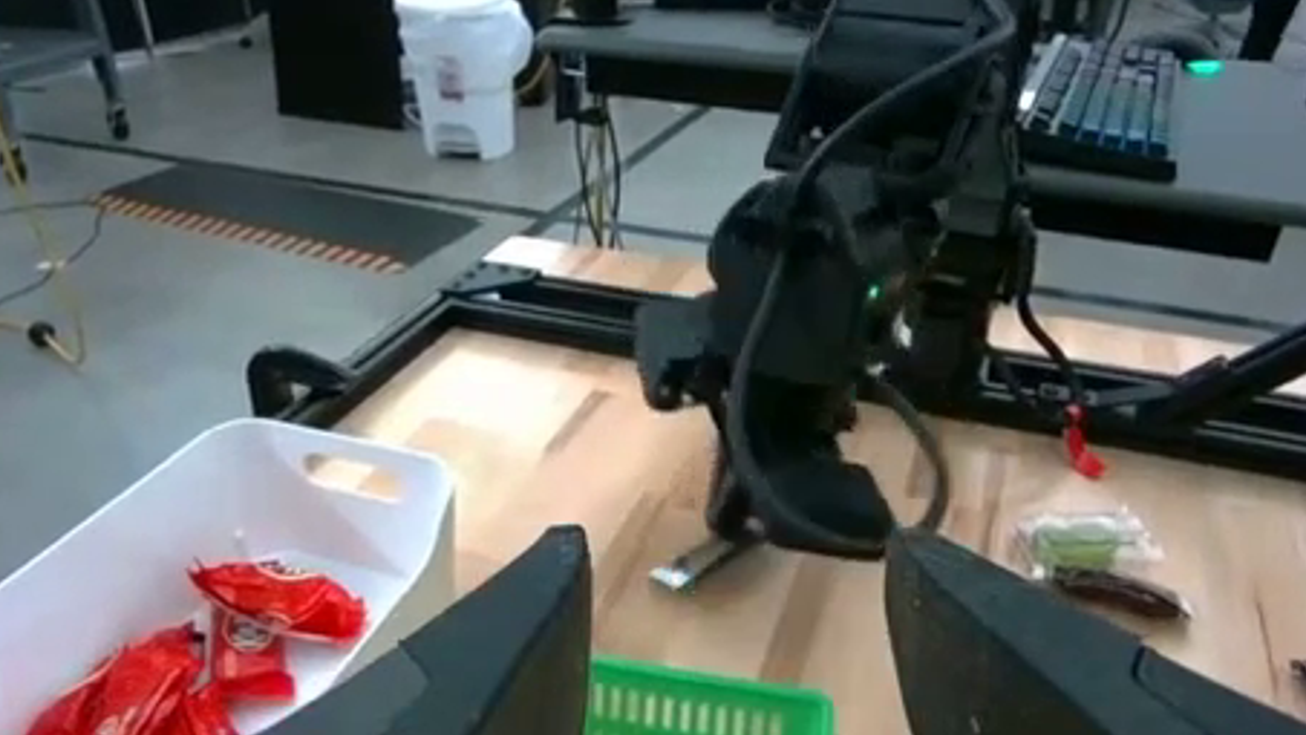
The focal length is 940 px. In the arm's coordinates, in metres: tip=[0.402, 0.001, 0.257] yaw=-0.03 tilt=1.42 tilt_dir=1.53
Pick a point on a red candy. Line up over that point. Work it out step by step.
Red candy: pixel (249, 649)
Spot straight below the gripper: below the picture
Offset right in the picture ≈ -0.188 m
Offset up in the picture ≈ 0.229 m
Picture right, in the arm's axes = (cos(yaw), sin(yaw)) = (cos(-0.03), sin(-0.03)) = (1.000, -0.030)
Picture up, in the arm's axes = (-sin(yaw), cos(yaw)) = (0.030, 1.000)
Move = offset right * picture right + offset up * picture up = -0.188 * (1.000, -0.030) + 0.229 * (0.030, 1.000) = (-0.181, 0.235) m
Target = tip + move = (0.402, 0.001) + (-0.181, 0.235) = (0.221, 0.236) m
Distance to move = sqrt((-0.181)^2 + 0.235^2) = 0.297 m
Already lined up (within 0.02 m)? 0.297 >= 0.02, so no
